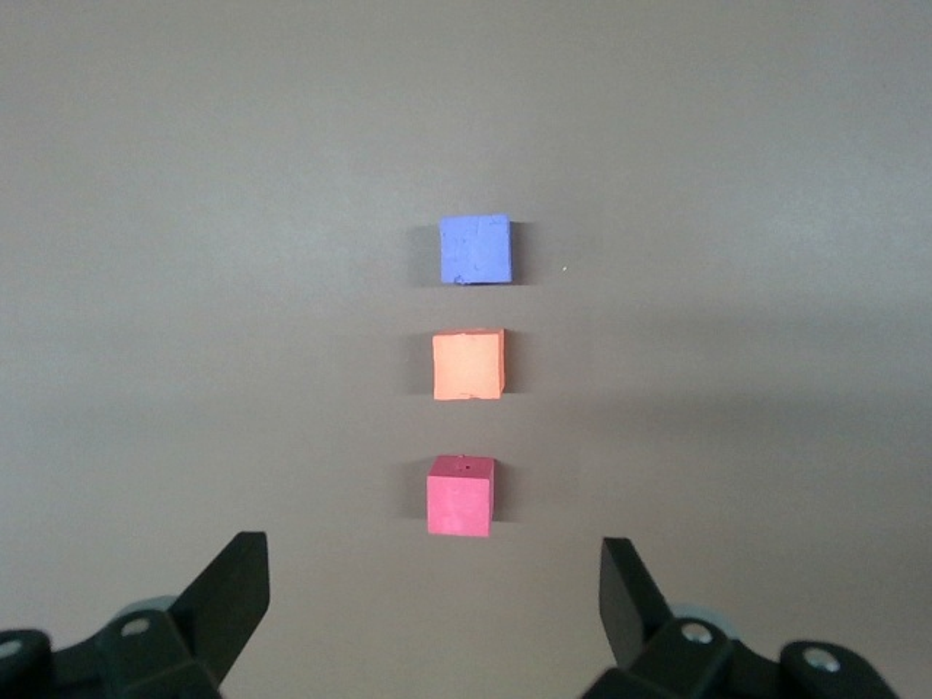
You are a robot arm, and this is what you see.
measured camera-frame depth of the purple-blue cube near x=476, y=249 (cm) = 50.4
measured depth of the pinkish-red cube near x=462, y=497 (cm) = 54.0
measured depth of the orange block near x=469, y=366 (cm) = 51.9
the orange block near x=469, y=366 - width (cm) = 6.6
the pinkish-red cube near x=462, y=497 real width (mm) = 64
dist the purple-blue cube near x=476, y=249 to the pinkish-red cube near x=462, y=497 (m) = 0.233
